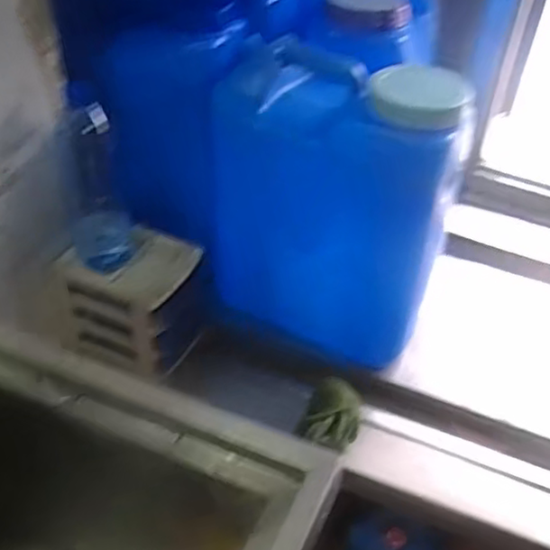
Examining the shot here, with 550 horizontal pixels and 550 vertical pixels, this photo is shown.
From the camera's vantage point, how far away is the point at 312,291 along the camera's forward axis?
3.408 ft

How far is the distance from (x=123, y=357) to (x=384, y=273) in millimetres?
426

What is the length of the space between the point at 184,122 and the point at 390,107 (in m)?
0.326

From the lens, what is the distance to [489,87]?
137.3cm

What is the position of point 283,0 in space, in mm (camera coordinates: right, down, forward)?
(16, -436, 1136)

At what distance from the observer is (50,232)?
96.0cm

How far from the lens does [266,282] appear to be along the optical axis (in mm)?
1035

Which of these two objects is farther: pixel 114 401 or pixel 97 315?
pixel 97 315

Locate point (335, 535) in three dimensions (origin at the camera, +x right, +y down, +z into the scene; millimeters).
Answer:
(125, 536, 1385)

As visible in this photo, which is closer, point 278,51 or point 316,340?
point 278,51

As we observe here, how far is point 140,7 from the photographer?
96.6cm

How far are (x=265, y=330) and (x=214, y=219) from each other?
18.8 cm

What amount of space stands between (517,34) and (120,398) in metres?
1.031

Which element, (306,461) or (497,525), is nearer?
(306,461)

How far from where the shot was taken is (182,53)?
1.003 metres

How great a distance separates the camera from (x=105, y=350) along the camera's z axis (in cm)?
108.0

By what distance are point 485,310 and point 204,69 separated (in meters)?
0.752

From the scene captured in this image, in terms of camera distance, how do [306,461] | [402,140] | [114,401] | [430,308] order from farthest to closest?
[430,308] → [402,140] → [114,401] → [306,461]

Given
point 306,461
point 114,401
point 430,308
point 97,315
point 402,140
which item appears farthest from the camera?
point 430,308

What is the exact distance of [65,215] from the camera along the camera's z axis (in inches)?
37.51

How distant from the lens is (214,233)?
1.083m

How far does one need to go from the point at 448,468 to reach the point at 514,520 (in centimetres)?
11.3

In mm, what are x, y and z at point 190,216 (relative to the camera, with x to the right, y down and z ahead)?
(-128, -88, 1078)
